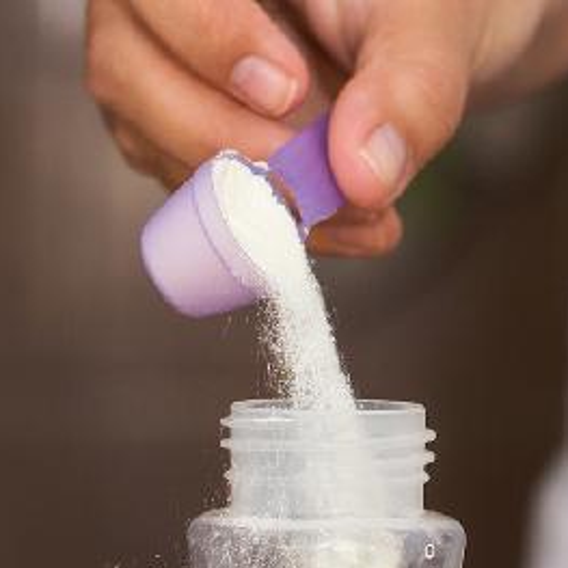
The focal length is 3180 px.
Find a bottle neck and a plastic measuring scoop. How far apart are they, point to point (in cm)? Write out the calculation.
Bottle neck: pixel (327, 461), depth ≈ 60.2 cm
Plastic measuring scoop: pixel (208, 238), depth ≈ 61.4 cm
Offset in the image plane ≈ 4.9 cm
Depth offset = 61.4 - 60.2 = 1.2 cm
Total distance = √(offset in the image plane² + depth offset²) = √(4.9² + 1.2²) = 5.0 cm
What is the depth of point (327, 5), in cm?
73.9
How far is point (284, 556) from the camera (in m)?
0.608
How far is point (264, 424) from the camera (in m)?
0.600
